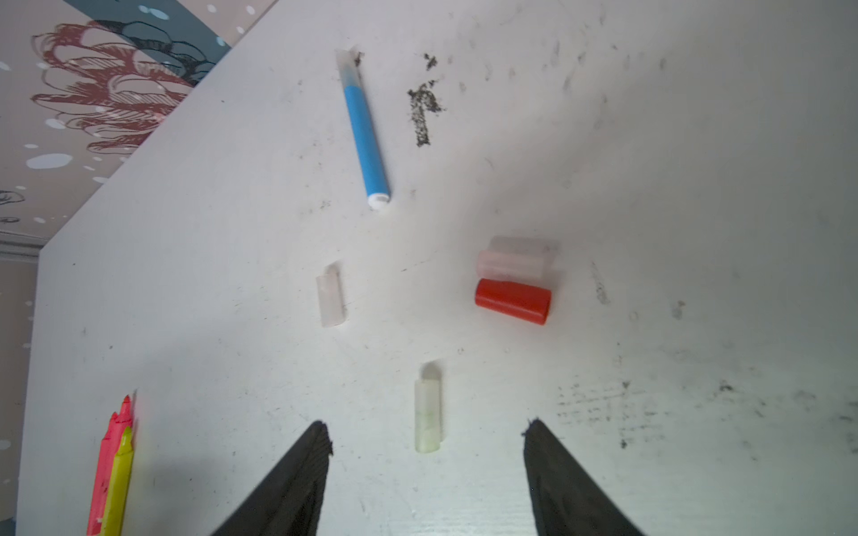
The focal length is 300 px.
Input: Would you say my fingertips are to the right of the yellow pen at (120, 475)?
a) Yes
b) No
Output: a)
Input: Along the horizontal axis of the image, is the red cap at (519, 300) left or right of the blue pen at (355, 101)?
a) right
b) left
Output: a)
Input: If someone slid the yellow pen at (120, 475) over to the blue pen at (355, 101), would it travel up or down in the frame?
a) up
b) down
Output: a)
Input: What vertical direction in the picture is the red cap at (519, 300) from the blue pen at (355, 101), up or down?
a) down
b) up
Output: a)
